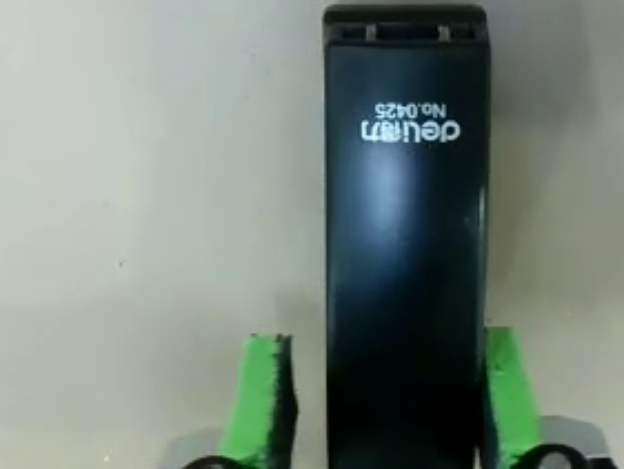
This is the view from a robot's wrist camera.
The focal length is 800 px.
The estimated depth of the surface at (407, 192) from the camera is 13.0cm.
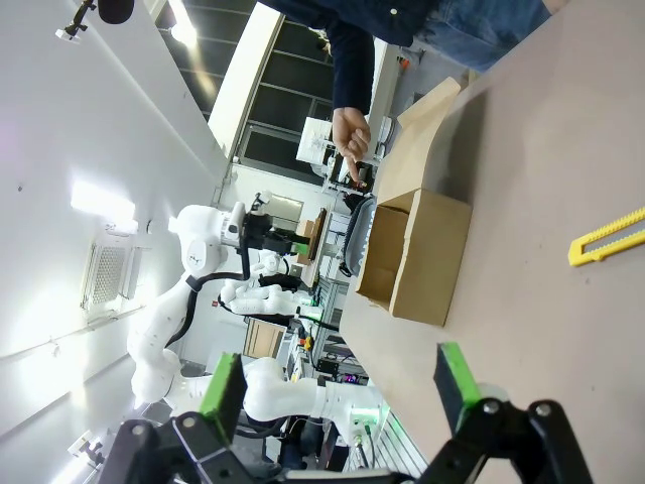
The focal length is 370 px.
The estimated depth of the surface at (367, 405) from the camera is 95.5cm.
